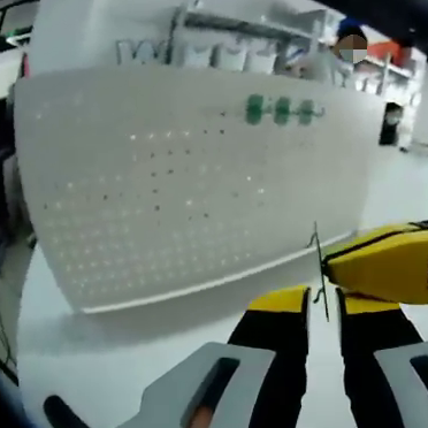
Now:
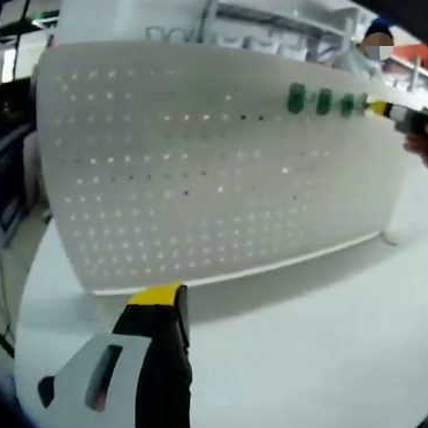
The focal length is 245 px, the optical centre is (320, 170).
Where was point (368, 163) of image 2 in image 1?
[332, 166]
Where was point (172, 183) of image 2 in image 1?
[143, 200]
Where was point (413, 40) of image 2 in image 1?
[382, 38]
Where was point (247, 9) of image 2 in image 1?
[215, 17]
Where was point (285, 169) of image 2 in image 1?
[250, 178]
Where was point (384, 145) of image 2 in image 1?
[347, 148]
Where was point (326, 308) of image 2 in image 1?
hidden
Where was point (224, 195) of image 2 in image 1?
[193, 207]
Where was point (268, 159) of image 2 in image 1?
[232, 170]
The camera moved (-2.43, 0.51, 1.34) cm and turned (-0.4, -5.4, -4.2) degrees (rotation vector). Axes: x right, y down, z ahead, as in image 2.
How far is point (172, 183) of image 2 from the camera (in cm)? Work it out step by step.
In image 1: (143, 200)
Lens distortion: too large to triangulate
Estimated depth ~ 27.7 cm
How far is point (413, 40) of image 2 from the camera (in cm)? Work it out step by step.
In image 1: (382, 38)
Lens distortion: too large to triangulate
Estimated depth ~ 380.7 cm
